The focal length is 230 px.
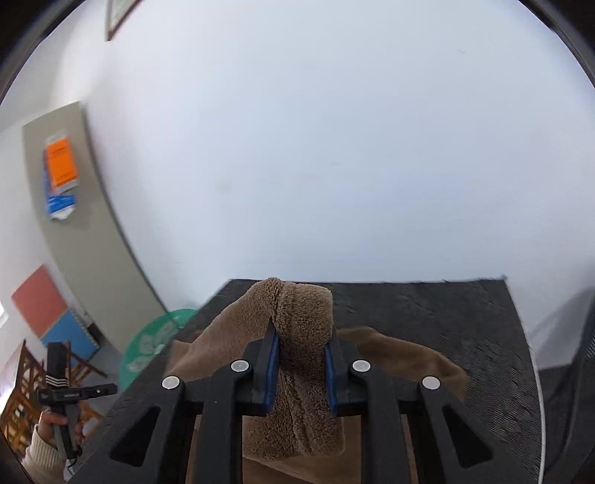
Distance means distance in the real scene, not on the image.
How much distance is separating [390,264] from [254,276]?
1.227 feet

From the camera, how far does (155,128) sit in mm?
486

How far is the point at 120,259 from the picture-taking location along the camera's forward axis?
35.05 inches

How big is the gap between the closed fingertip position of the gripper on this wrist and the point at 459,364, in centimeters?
30.2

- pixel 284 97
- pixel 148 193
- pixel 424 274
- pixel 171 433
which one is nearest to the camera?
pixel 171 433

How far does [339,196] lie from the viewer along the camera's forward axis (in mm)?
420

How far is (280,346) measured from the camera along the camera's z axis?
104 millimetres

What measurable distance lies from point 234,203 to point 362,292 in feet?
1.182

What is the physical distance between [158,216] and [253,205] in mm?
432

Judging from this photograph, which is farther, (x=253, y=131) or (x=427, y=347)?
(x=253, y=131)

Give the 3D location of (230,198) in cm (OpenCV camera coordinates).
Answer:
(-16.7, -14.6, 52.6)

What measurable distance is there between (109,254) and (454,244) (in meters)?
1.310

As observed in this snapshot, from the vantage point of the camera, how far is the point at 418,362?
0.902 ft

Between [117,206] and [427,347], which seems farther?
[117,206]

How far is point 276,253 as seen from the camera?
1.863ft

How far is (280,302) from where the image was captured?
110 millimetres

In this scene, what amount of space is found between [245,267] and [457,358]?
0.560 m

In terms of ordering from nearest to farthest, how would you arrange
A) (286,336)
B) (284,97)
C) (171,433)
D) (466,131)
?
(171,433)
(286,336)
(466,131)
(284,97)

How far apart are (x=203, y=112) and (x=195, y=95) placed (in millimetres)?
55

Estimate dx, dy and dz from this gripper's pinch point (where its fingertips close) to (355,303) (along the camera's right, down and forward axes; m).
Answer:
(0.114, 0.056, 0.330)

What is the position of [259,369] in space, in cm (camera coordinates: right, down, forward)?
(-1.5, 4.1, 7.7)

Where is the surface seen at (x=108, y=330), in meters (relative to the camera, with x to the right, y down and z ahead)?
(-0.918, 0.344, 0.777)

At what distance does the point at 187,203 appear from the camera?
59.6 cm

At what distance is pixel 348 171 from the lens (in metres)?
0.384

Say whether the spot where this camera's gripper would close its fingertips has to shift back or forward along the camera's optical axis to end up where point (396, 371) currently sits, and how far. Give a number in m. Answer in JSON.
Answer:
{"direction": "forward", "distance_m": 0.150}

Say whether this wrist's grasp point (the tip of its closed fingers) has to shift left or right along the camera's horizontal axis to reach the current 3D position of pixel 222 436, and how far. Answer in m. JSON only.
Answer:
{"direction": "left", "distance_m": 0.021}

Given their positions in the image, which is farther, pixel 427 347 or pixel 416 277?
pixel 416 277
